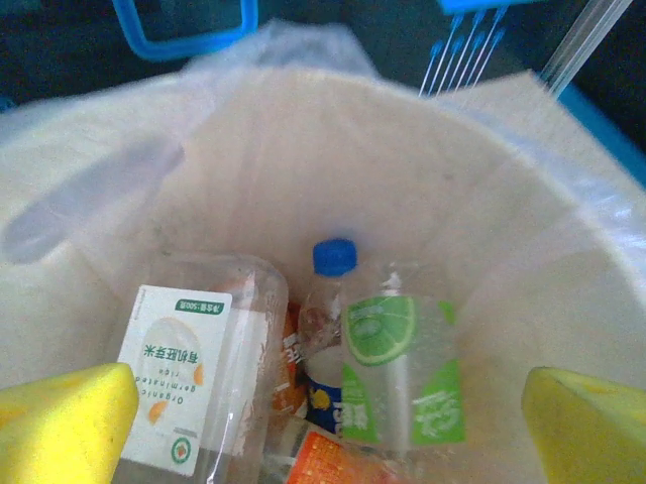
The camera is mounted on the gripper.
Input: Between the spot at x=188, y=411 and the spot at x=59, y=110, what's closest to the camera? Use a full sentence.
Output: Out of the spot at x=188, y=411 and the spot at x=59, y=110, closest to the camera is the spot at x=59, y=110.
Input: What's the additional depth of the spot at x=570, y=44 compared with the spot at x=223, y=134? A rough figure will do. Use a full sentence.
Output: Along the optical axis, the spot at x=570, y=44 is offset behind the spot at x=223, y=134 by 0.45 metres.
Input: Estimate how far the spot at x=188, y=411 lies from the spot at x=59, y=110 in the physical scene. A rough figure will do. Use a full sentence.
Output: distance from the spot at x=59, y=110 to the spot at x=188, y=411 is roughly 0.14 metres
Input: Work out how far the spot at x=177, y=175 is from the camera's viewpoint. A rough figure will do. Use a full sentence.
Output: From the viewpoint of this photo, the spot at x=177, y=175 is 0.20 metres away.
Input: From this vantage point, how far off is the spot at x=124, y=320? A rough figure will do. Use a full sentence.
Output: From the viewpoint of this photo, the spot at x=124, y=320 is 0.22 metres away.
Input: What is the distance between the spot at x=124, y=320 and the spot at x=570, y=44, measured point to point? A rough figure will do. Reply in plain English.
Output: Straight-line distance, the spot at x=124, y=320 to the spot at x=570, y=44: 0.76 metres.
